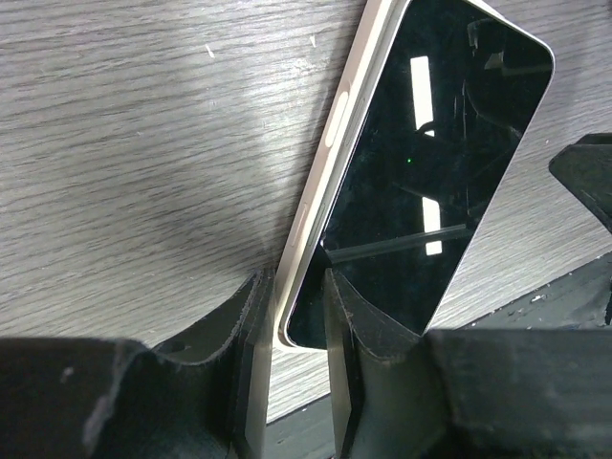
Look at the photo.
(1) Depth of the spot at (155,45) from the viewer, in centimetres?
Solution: 10.6 cm.
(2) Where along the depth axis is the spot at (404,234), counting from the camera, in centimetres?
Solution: 15.8 cm.
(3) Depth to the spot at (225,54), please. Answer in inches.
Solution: 4.5 in.
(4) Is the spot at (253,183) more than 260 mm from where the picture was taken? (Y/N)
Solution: N.
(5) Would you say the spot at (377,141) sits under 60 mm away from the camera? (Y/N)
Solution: N.
